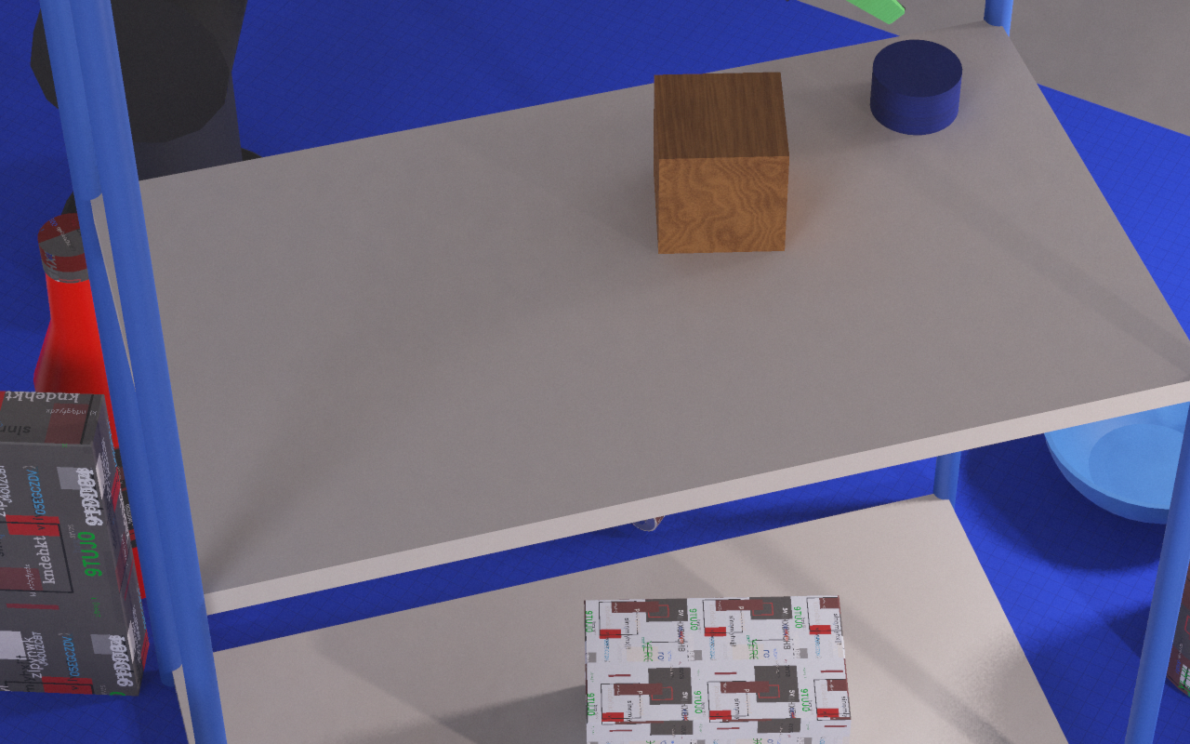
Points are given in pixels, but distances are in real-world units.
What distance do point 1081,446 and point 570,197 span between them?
0.447 meters

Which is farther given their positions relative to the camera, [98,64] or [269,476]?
[269,476]

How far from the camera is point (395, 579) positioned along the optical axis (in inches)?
61.52

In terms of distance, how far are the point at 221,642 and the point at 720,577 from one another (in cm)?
25.7

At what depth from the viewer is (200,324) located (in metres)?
1.225

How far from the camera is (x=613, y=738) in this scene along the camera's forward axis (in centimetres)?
140.7

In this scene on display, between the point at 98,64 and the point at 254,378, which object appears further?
the point at 254,378

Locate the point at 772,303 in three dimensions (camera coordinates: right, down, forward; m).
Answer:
(0.072, -0.028, 1.231)

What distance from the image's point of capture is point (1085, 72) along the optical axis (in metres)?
2.887

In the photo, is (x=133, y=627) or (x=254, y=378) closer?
(x=254, y=378)

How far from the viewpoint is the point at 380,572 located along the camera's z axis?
1.144 meters

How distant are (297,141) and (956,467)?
1.561 feet

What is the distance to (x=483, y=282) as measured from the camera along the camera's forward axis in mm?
1241

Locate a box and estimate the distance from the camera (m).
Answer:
(716, 670), 1.420 m

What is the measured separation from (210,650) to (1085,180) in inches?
16.71

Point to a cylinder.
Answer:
(916, 86)

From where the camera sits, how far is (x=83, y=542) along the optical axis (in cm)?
142.7

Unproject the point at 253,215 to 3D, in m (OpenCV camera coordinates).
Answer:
(-0.144, -0.066, 1.270)

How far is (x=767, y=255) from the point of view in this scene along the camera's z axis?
49.24 inches
